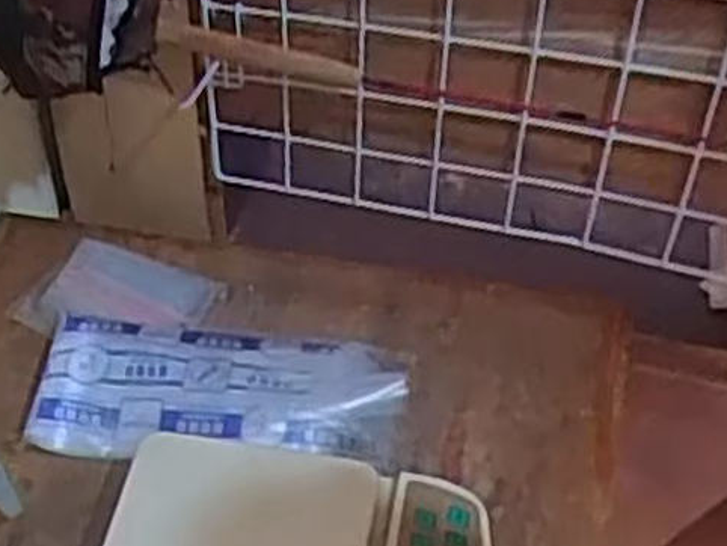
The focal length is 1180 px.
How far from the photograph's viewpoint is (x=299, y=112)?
2.929ft

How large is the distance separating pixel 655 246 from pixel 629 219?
0.029 meters

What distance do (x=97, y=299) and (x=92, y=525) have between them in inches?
7.43

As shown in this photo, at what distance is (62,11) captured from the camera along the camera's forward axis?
68.3 cm

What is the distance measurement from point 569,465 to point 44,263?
0.406 m

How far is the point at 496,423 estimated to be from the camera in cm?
78.8

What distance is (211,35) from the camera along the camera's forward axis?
0.854 meters

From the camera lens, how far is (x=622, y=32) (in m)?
0.790

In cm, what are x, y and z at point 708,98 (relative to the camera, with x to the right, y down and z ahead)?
(21.7, -10.8, 80.0)

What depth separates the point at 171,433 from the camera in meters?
0.719

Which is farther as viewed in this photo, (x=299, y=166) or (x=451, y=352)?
(x=299, y=166)

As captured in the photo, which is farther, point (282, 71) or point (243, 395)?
point (282, 71)

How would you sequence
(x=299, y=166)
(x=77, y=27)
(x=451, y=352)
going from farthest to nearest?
1. (x=299, y=166)
2. (x=451, y=352)
3. (x=77, y=27)

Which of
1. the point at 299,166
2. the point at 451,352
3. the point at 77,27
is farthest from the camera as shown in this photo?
the point at 299,166

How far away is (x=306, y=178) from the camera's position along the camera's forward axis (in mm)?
936

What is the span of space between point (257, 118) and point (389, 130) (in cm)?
10.1

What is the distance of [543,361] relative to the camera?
82.3 centimetres

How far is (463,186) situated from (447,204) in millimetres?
25

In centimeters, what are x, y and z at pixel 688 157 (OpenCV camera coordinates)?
(21.5, -7.5, 83.5)

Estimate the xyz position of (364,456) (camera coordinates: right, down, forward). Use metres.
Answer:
(0.001, 0.117, 0.750)

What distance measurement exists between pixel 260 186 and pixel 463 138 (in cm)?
17.6

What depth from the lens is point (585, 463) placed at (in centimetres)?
76.7

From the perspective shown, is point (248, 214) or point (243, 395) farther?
point (248, 214)
